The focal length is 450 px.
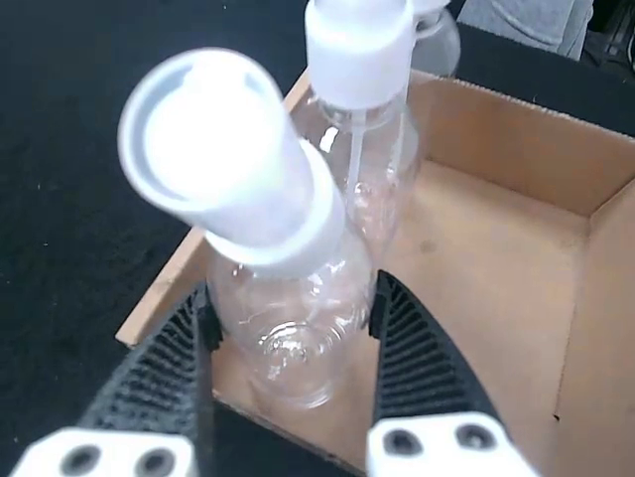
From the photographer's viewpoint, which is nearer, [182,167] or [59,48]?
[182,167]

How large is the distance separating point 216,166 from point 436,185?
0.579ft

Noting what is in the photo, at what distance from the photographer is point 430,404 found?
0.295ft

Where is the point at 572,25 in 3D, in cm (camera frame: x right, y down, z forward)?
(22.5, -17.8, 38.7)

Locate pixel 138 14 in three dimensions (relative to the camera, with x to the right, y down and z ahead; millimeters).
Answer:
(-109, -138, 287)

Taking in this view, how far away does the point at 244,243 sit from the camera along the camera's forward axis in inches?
3.01

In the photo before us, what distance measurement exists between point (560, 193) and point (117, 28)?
26.8cm

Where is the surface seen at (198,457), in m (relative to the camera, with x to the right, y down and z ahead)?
(-0.019, 0.038, 0.077)

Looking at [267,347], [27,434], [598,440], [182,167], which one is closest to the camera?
[182,167]

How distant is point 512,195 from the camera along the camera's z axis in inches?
8.58

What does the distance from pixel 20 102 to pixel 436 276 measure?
0.240m

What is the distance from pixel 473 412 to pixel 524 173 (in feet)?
0.497

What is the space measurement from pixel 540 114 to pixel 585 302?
0.261 ft

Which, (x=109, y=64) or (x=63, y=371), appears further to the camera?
(x=109, y=64)

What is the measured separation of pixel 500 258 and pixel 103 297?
175 millimetres

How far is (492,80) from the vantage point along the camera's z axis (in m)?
0.258

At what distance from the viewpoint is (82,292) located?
19.6cm

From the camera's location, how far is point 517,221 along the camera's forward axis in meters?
0.212

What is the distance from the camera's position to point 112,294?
0.195m

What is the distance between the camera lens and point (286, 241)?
0.080 meters

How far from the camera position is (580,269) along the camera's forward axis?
0.200 meters

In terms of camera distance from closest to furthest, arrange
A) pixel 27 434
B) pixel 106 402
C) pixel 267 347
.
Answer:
pixel 106 402 < pixel 267 347 < pixel 27 434

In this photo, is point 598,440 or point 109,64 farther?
point 109,64
